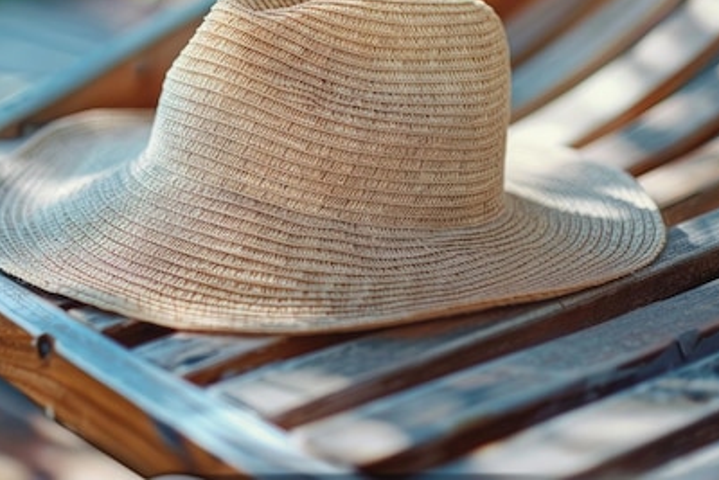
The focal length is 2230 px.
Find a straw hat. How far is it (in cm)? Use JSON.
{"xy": [315, 173], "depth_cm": 116.4}
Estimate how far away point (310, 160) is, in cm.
116.2
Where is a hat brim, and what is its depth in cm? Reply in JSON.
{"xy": [277, 250], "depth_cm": 114.4}
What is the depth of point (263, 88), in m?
1.167
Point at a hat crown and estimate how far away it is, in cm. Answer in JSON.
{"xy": [340, 97], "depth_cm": 116.8}
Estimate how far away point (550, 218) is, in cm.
124.0
